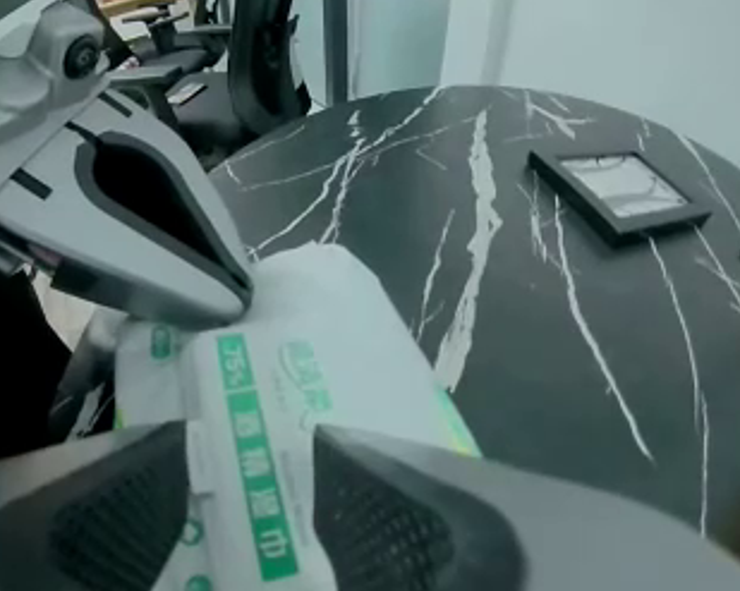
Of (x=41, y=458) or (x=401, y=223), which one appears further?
(x=401, y=223)

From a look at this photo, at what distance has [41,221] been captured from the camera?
7.7 centimetres

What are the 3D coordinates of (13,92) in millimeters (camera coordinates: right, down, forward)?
(-104, -62, 63)

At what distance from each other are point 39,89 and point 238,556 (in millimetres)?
174

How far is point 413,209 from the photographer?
27.0cm

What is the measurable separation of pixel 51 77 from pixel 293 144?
25.7 cm

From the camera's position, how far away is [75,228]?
86 mm

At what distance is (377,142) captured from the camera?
12.99 inches

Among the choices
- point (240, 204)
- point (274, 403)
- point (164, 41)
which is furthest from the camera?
point (164, 41)

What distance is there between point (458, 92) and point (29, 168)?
0.473 meters

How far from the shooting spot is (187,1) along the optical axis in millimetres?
1564

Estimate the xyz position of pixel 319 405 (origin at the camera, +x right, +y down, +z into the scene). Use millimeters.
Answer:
(-16, 39, 124)

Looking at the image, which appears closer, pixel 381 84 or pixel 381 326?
pixel 381 326

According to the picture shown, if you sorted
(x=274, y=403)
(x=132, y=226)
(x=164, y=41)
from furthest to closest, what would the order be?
(x=164, y=41), (x=274, y=403), (x=132, y=226)

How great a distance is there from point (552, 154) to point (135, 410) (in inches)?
14.58

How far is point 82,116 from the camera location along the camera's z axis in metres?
0.099

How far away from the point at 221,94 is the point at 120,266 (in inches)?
46.89

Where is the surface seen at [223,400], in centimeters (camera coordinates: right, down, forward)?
(-5.2, 4.1, 12.5)

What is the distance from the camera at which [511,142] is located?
1.153ft

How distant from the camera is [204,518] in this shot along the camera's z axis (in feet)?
0.356

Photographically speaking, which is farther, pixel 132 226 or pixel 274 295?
pixel 274 295

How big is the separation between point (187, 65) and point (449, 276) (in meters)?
1.545

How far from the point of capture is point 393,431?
135mm
